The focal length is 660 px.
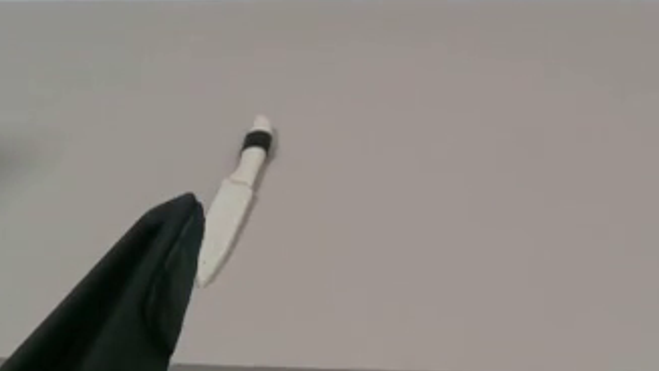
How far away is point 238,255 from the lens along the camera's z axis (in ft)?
1.425

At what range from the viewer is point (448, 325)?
373 millimetres

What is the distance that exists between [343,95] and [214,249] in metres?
0.201

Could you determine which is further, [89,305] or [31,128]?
[31,128]

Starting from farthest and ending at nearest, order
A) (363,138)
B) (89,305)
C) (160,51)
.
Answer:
(160,51) → (363,138) → (89,305)

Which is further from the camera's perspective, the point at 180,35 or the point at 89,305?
the point at 180,35

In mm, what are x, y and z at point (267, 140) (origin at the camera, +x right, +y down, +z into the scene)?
(-46, -34, 517)

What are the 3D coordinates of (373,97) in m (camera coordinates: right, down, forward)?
(0.039, -0.074, 0.568)

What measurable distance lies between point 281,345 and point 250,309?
1.32 inches

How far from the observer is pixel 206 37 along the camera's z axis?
682 millimetres

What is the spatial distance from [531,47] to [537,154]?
0.170 meters

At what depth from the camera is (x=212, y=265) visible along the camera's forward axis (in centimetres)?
42.3

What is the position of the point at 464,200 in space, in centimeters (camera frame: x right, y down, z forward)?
(9.5, 1.1, 45.4)

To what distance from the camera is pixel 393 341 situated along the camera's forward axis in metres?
0.369

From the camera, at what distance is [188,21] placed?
2.345ft

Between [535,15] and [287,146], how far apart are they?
1.057 ft

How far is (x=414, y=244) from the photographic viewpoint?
426mm

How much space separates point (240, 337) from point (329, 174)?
151 millimetres

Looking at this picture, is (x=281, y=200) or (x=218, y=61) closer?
(x=281, y=200)

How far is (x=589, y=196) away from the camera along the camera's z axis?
1.462ft

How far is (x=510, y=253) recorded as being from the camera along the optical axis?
1.353 ft

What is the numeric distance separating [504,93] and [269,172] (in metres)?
0.214

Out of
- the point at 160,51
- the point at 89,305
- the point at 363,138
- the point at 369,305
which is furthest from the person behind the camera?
the point at 160,51
